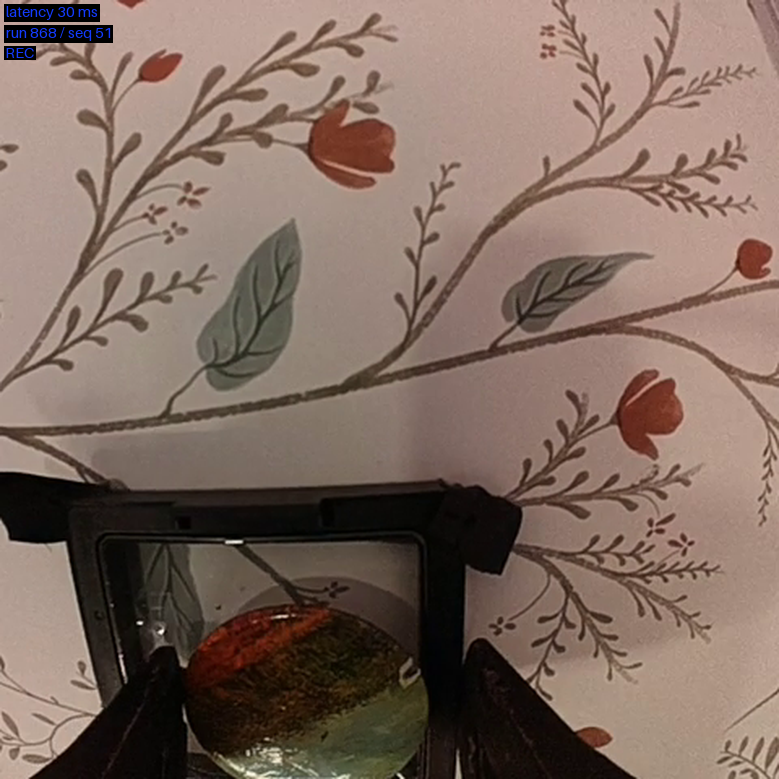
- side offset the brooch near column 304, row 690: Left 0.3cm.
